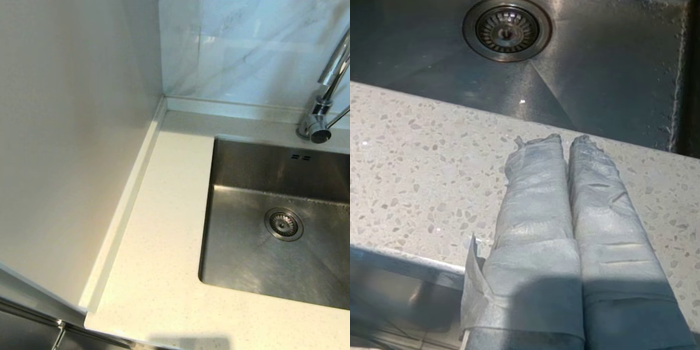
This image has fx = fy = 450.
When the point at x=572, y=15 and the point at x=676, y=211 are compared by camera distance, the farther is the point at x=572, y=15.
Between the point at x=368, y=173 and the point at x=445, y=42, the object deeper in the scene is the point at x=445, y=42.
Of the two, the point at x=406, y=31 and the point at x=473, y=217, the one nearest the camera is the point at x=473, y=217.
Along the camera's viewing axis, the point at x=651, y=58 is 581 mm out.
